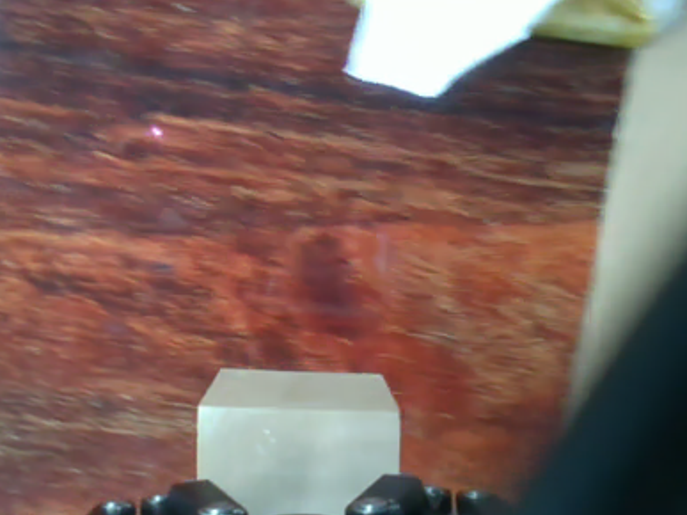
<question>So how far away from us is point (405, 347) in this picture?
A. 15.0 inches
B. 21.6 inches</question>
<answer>A.</answer>
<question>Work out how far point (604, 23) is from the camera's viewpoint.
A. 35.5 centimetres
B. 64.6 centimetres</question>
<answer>A.</answer>
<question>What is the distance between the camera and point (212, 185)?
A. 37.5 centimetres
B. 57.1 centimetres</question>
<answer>A.</answer>
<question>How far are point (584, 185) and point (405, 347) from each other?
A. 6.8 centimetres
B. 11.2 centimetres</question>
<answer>B.</answer>
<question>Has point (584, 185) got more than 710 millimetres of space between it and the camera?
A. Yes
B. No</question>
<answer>B.</answer>
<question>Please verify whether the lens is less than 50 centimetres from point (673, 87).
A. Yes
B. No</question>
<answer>A.</answer>
